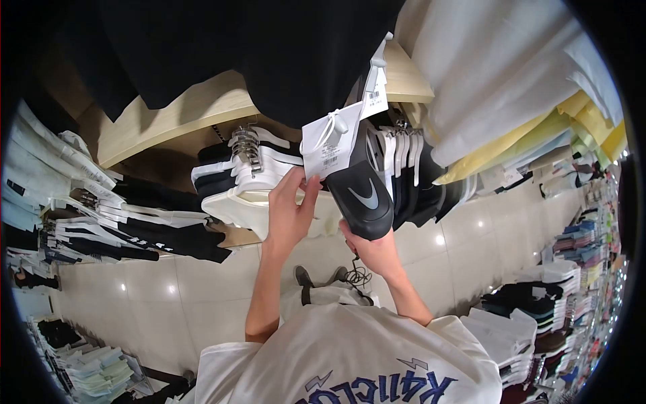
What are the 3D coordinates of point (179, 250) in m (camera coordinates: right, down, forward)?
(-0.582, 0.178, 0.700)

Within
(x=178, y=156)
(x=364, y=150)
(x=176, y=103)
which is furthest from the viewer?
(x=178, y=156)

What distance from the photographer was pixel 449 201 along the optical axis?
757 millimetres

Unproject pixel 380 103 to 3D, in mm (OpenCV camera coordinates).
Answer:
(103, -177, 309)

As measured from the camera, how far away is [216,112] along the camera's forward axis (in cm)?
27.4

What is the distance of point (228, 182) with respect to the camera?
1.660 ft

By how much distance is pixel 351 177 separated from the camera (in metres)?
0.260

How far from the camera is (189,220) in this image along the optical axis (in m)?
0.725

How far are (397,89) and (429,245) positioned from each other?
1.676m

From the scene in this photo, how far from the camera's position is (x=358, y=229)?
25.6 centimetres

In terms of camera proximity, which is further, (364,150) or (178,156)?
(178,156)

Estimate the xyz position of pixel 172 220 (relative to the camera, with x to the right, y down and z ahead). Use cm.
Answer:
(-54.3, 4.6, 62.1)

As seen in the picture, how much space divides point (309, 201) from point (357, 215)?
7.7 cm

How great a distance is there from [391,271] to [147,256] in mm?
1602

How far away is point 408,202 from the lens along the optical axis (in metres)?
0.682

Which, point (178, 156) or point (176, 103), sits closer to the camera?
point (176, 103)

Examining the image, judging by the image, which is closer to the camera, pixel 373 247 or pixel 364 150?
pixel 373 247

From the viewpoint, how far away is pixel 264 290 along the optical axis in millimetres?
339

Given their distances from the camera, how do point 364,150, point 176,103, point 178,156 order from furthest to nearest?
point 178,156 > point 364,150 > point 176,103

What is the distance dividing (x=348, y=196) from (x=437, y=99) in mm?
298

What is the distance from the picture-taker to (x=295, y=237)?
1.018 feet

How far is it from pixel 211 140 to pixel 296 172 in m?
0.685

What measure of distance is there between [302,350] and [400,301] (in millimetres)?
197
